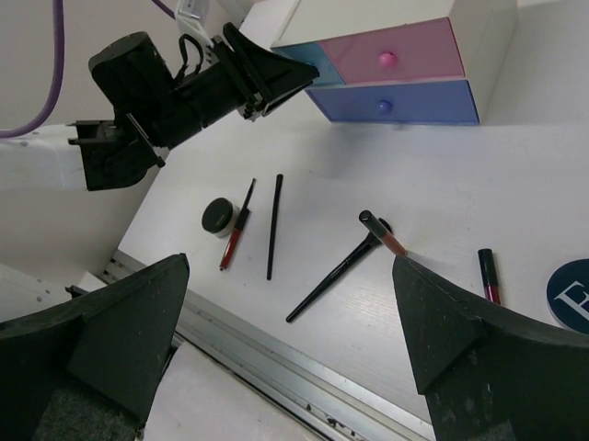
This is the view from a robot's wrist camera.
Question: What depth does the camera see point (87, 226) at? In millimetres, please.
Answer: ~789 mm

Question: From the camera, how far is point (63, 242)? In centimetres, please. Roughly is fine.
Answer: ~76 cm

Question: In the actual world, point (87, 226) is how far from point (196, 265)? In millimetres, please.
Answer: ~350 mm

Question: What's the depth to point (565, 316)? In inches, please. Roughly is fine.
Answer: ~11 in

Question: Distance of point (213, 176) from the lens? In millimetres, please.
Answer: ~691 mm

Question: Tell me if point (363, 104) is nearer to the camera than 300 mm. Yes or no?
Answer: No

